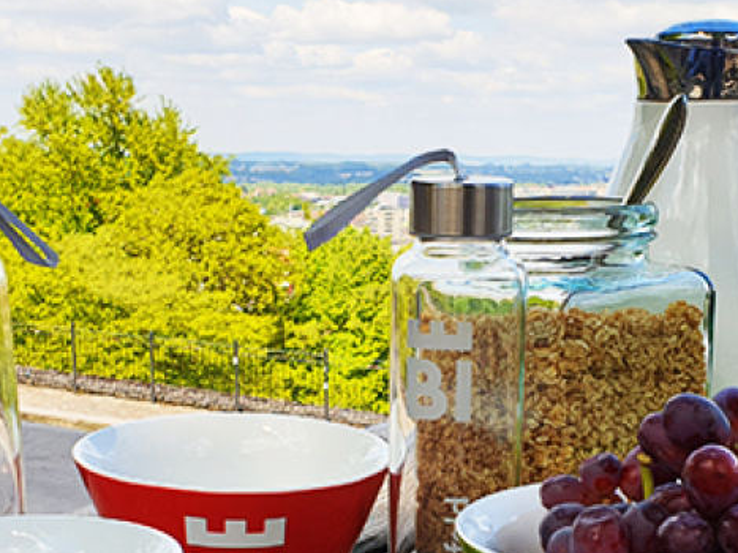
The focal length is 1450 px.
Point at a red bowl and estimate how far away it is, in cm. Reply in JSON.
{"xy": [240, 506], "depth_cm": 62.7}
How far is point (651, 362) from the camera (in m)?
0.726
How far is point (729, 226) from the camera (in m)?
0.835
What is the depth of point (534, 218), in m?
0.716
